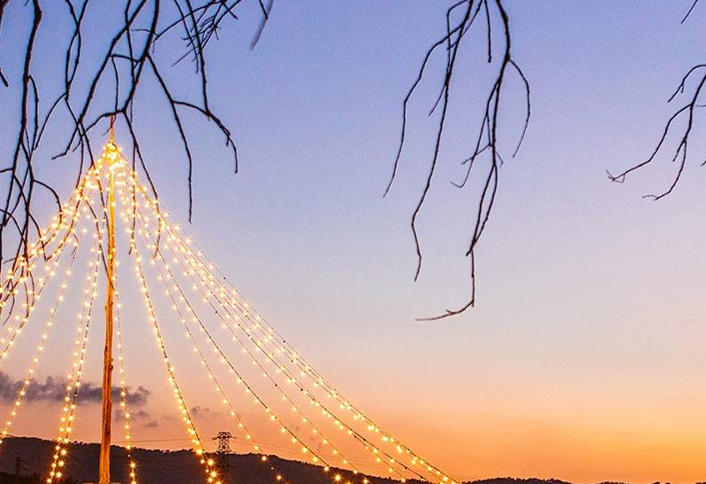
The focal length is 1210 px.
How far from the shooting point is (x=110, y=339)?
21239 mm

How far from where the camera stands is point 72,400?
64.6ft

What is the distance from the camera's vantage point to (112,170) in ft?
56.4

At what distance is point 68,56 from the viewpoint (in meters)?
2.54

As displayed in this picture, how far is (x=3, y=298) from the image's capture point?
2.62 metres

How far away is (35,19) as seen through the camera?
2556mm
